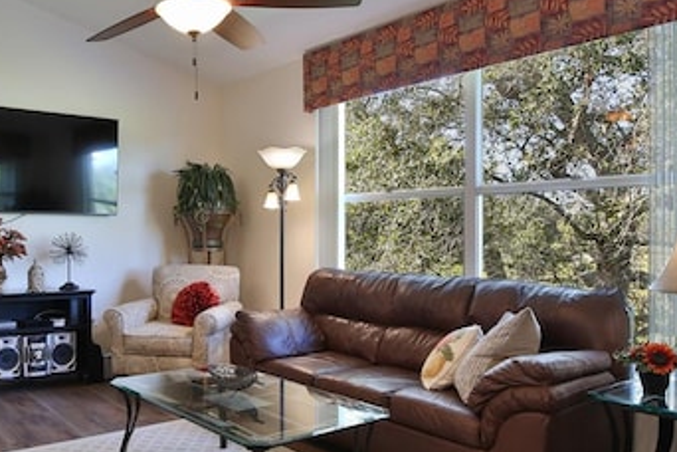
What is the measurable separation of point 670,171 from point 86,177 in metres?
4.10

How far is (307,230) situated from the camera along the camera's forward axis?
5.11 m

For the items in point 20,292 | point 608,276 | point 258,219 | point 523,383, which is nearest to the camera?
point 523,383

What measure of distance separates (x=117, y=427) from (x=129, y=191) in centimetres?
240

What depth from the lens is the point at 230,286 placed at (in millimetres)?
5223

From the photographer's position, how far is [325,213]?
5.01 metres

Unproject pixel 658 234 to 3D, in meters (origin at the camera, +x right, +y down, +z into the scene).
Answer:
(1.47, 0.05, 3.29)

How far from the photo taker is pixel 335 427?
2.50m

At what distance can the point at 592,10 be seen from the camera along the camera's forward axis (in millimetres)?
3406

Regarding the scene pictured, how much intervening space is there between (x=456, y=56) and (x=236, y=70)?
234 centimetres

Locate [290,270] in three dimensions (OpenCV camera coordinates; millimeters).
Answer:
(-429, 378, 5258)

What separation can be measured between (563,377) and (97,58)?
4436 mm

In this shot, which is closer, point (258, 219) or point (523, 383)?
point (523, 383)

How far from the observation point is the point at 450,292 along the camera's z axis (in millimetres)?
3753

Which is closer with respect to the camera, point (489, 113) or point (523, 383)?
point (523, 383)

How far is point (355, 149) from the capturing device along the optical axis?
4.91 metres

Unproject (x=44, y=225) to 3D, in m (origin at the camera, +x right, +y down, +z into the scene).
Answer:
(-2.45, -0.01, 4.86)

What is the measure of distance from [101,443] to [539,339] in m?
2.38

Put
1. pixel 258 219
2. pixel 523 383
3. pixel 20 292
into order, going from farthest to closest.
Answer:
pixel 258 219 → pixel 20 292 → pixel 523 383

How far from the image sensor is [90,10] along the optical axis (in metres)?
4.82

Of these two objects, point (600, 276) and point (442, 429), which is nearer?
point (442, 429)

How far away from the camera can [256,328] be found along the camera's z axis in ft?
12.6

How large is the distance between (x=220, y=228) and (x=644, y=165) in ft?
11.0
